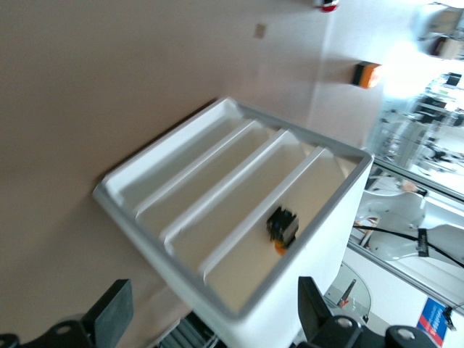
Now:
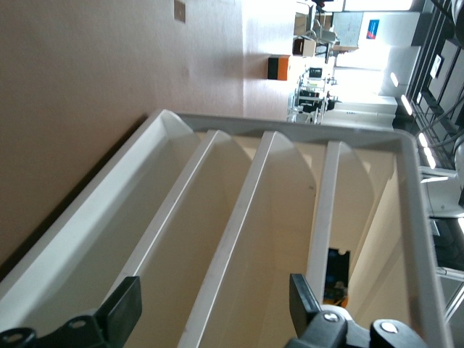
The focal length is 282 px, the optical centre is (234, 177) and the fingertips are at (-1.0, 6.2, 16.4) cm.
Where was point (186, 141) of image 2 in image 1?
[236, 122]
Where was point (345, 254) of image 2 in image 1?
[293, 215]
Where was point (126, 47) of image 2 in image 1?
[211, 56]
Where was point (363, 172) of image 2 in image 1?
[339, 173]
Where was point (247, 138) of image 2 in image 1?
[272, 130]
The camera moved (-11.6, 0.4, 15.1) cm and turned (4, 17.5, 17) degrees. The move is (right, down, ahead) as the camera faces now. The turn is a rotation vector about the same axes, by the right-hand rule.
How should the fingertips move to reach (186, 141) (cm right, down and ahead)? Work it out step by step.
Match in image 1: (236, 122)
Lens distortion: small
Without the rotation = (236, 122) rotated by (-4, -17.5, -17) degrees = (135, 155)
Shift in x = 135 - 186 = -51 px
Pixels from centre = 135 - 234 = -99 px
Depth = (focal length * move right - pixels from centre * move ahead) / shift = (282 * (-11.6) - (-99) * 15.1) / (-51) = (-3271.2 - (-1494.9)) / (-51) = -1776.3 / (-51) = 34.8 cm
Right of the camera = (x - centre x) * depth / focal length = (186 - 234) * 34.8 / 282 = -5.9 cm
Down from the camera = (y - centre y) * depth / focal length = (141 - 177) * 34.8 / 282 = -4.4 cm
Offset = (right, down, depth) - fingertips = (-5.9, -4.4, 34.8) - (-1.0, 6.2, 16.4) = (-4.9, -10.6, 18.4) cm
Between the fingers? no
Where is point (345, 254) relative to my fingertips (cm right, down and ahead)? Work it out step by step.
Match in image 1: (293, 215)
Lens distortion: small
Without the rotation = (293, 215) rotated by (-4, -17.5, -17) degrees = (219, 228)
Shift in x = 219 - 345 = -126 px
Pixels from centre = 219 - 234 = -15 px
Depth = (focal length * move right - pixels from centre * move ahead) / shift = (282 * (-11.6) - (-15) * 15.1) / (-126) = (-3271.2 - (-226.5)) / (-126) = -3044.7 / (-126) = 24.2 cm
Right of the camera = (x - centre x) * depth / focal length = (345 - 234) * 24.2 / 282 = 9.5 cm
Down from the camera = (y - centre y) * depth / focal length = (254 - 177) * 24.2 / 282 = 6.6 cm
Offset = (right, down, depth) - fingertips = (9.5, 6.6, 24.2) - (-1.0, 6.2, 16.4) = (10.5, 0.4, 7.8) cm
Between the fingers? no
